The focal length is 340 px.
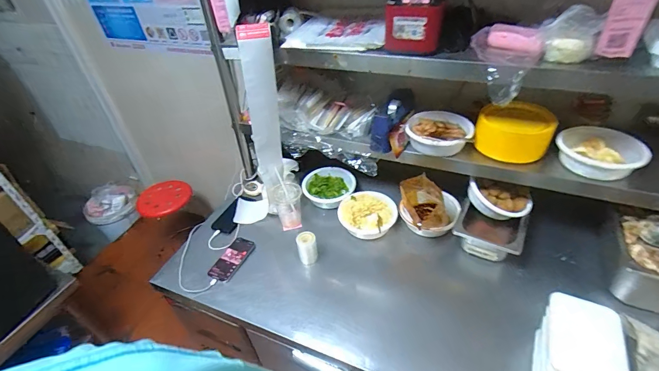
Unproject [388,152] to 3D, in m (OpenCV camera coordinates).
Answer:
(0.156, -0.087, 0.914)

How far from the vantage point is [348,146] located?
96.4 centimetres

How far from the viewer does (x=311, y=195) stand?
3.560ft

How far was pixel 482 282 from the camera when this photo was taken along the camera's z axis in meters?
0.930

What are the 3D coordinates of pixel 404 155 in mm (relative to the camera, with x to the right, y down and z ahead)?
(200, -81, 912)

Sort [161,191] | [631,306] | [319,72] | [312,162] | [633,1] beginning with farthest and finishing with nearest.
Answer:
[161,191] > [312,162] > [319,72] > [631,306] > [633,1]

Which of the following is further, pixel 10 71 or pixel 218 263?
pixel 10 71

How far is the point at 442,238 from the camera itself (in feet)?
3.275

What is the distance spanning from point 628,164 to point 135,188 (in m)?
2.494

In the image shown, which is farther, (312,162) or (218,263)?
(312,162)

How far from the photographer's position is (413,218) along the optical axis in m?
0.925

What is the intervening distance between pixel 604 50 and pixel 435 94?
50.1 centimetres

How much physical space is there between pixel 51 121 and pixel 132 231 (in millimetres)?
801

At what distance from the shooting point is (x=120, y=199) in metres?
2.171

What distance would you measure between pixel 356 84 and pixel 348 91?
0.045 meters

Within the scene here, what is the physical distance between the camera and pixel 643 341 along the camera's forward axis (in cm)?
69.6

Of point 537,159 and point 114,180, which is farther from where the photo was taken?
point 114,180

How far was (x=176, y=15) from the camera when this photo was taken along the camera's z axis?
4.280 feet

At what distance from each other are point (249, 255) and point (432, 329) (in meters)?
0.539

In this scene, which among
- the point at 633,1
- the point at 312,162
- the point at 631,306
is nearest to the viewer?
the point at 633,1

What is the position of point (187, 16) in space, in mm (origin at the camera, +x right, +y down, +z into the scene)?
(-520, -620, 1260)

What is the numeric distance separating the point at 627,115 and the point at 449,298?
0.680m

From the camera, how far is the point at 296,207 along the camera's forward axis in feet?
3.468
